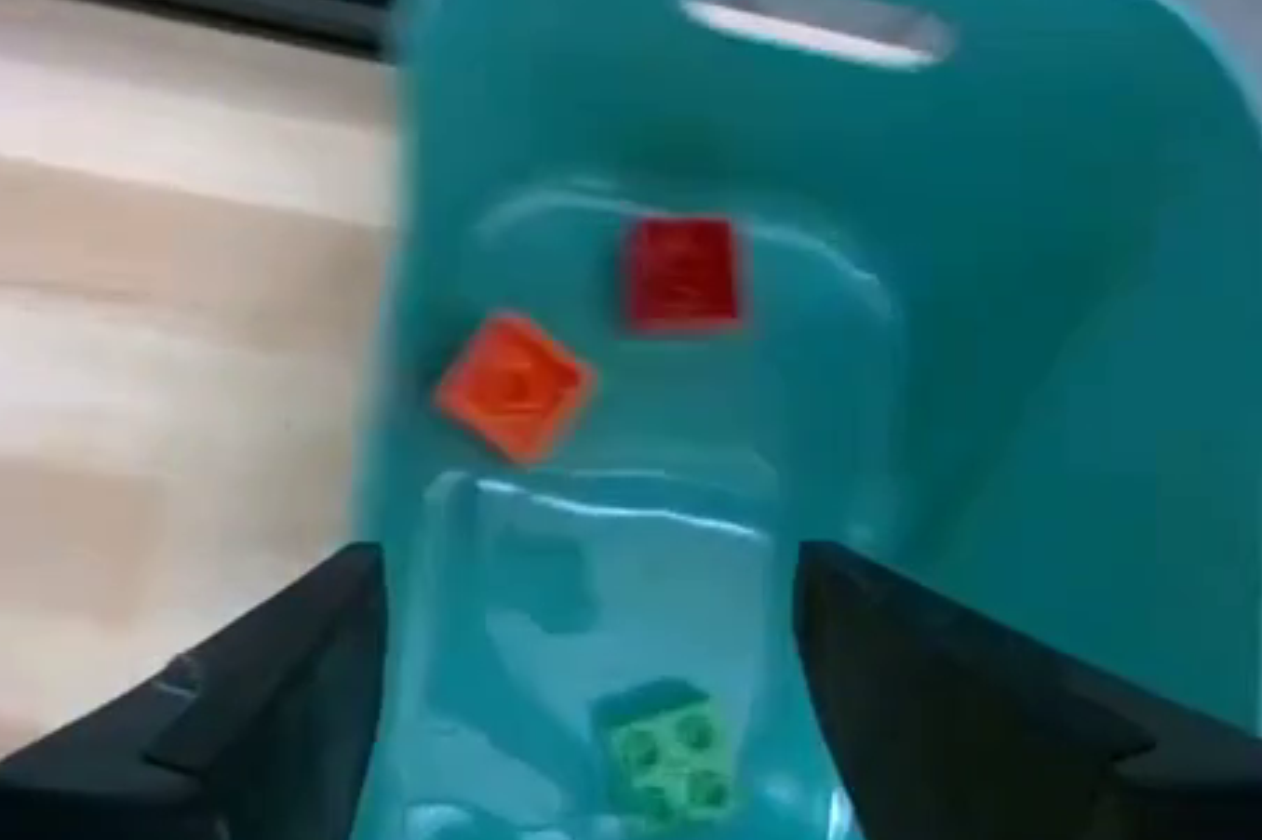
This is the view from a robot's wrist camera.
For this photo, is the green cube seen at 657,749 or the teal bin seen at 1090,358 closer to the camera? That would be the teal bin.
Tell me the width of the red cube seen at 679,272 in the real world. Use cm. Somewhere near 3.4 centimeters.
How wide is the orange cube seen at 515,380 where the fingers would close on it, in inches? Close to 1.5 inches.
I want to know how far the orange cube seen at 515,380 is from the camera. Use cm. Close to 26.8 centimeters.
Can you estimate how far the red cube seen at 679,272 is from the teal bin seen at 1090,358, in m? ~0.110 meters
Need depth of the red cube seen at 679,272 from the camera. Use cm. Maybe 27.2 centimeters.
